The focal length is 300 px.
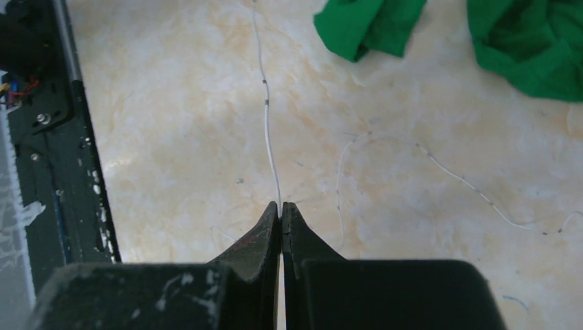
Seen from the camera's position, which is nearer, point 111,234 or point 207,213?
point 207,213

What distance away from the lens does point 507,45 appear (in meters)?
0.24

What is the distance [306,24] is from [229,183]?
0.18 meters

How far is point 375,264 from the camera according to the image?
1.33 inches

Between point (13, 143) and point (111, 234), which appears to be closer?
point (111, 234)

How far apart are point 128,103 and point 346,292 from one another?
1.277ft

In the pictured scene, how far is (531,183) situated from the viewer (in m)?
0.24

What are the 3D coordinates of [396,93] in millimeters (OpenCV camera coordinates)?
(97, -68, 276)

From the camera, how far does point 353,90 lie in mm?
286

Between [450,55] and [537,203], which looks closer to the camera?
[537,203]

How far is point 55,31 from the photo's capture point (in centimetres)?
38.6

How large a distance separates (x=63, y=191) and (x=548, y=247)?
50.3 cm

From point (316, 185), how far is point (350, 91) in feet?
0.32

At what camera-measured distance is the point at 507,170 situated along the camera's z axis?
9.72 inches

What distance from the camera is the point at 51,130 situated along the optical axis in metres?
0.38

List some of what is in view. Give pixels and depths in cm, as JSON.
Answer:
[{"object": "green cloth", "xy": [372, 23], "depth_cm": 26.5}, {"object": "table", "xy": [172, 137], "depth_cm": 33.3}]

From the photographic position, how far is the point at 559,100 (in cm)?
24.2

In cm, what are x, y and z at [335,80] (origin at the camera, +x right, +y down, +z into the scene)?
(4.3, -8.5, 29.2)
